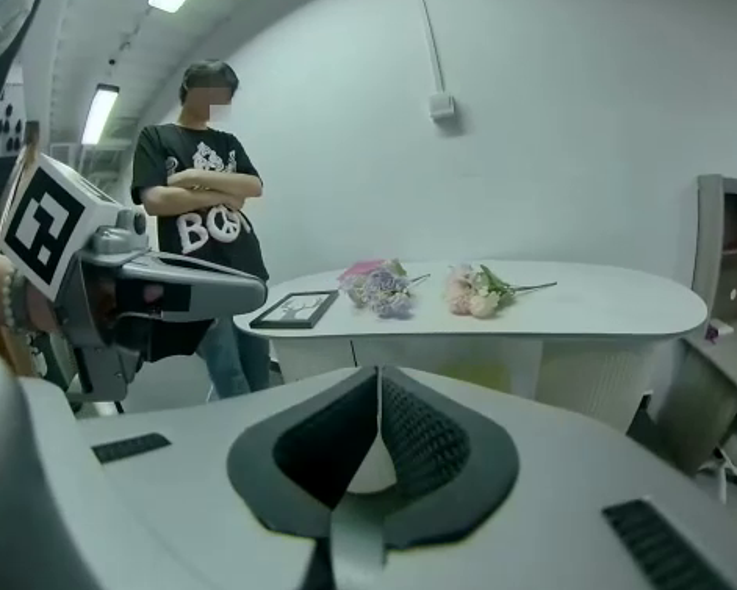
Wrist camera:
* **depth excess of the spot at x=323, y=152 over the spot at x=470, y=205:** 171 millimeters.
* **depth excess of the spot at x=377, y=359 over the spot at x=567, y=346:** 206 millimeters.
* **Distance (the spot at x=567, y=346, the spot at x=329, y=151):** 1081 millimeters.
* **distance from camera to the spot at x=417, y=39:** 584 millimeters.
